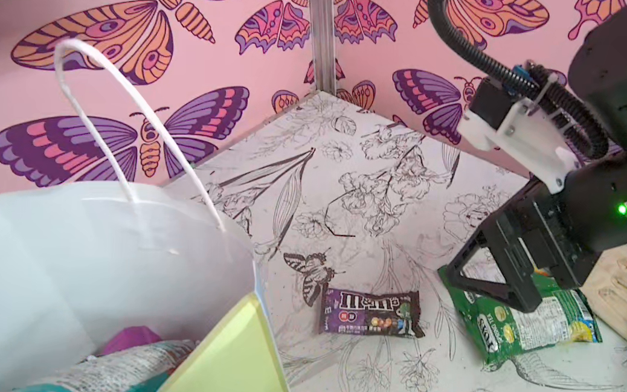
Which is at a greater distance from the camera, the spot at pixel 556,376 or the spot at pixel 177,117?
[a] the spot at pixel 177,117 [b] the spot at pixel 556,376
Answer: [a] the spot at pixel 177,117
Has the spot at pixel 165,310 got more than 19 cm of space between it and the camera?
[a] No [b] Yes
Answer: [b] Yes
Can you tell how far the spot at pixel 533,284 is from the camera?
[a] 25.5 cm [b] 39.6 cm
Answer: [a] 25.5 cm
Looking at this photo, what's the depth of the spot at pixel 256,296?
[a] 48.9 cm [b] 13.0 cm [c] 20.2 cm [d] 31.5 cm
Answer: [c] 20.2 cm
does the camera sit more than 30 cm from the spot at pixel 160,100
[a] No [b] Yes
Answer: [b] Yes
